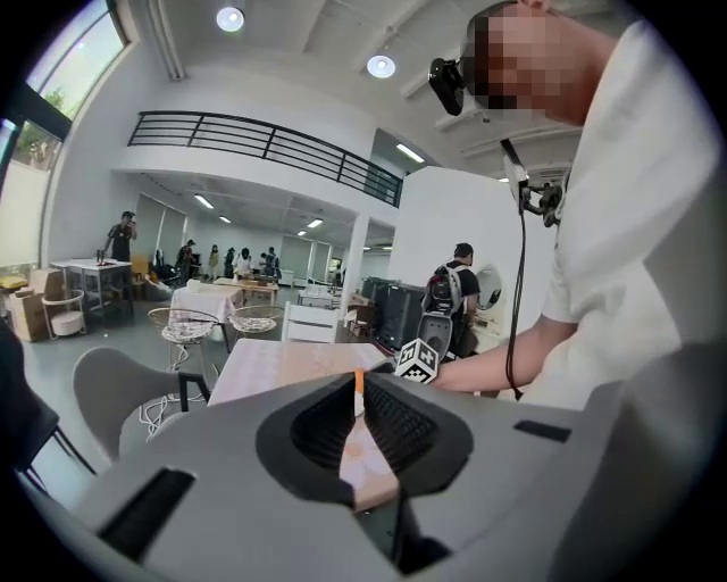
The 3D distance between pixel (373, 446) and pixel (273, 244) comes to 23 feet.
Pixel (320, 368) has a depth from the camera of 2 feet.
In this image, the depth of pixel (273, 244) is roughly 20 feet.
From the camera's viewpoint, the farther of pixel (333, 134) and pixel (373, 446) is pixel (333, 134).
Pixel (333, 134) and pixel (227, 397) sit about 15 feet from each other.
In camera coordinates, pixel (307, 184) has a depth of 9 feet.
